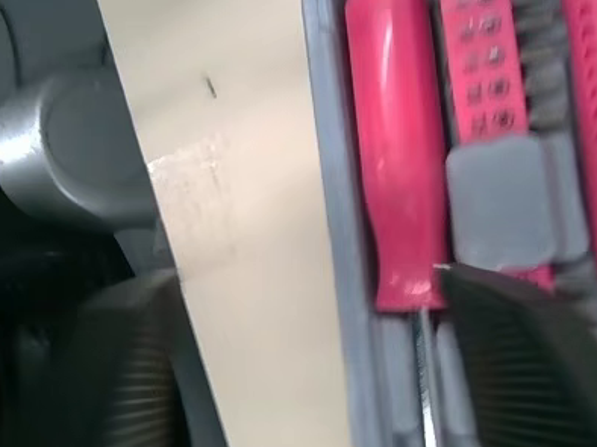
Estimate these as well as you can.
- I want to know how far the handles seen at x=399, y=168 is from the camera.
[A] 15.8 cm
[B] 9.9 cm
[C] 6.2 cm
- [A] 15.8 cm
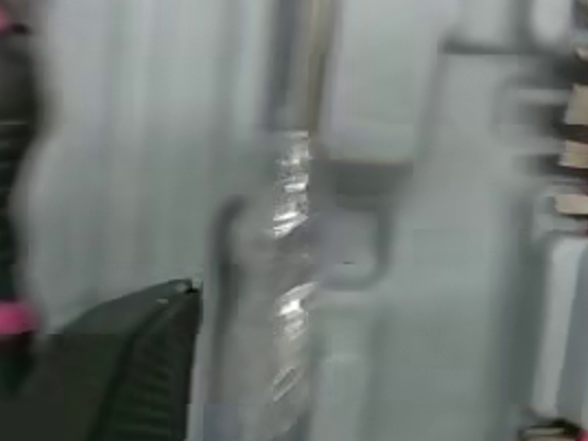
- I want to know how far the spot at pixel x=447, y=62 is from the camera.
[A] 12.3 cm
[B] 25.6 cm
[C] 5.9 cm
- [A] 12.3 cm
